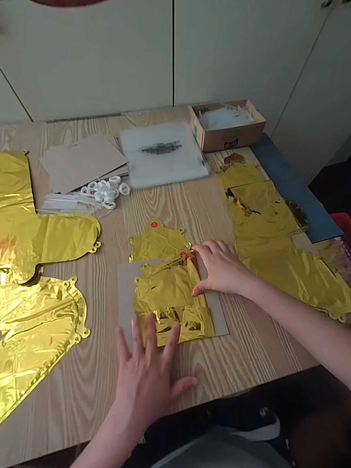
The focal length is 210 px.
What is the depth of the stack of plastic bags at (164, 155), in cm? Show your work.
Opposite edges: (127, 163), (200, 151)
True size ≈ 21.3 cm
Size in the image = √((200 − 127)² + (163 − 151)²) = 74 px
Distance = focal length × true size / size in the image = 210 × 21.3 / 74 = 60.4 cm
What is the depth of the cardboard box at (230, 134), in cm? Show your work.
Opposite edges: (192, 130), (265, 120)
True size ≈ 21.7 cm
Size in the image = √((265 − 192)² + (130 − 120)²) = 74 px
Distance = focal length × true size / size in the image = 210 × 21.7 / 74 = 61.6 cm
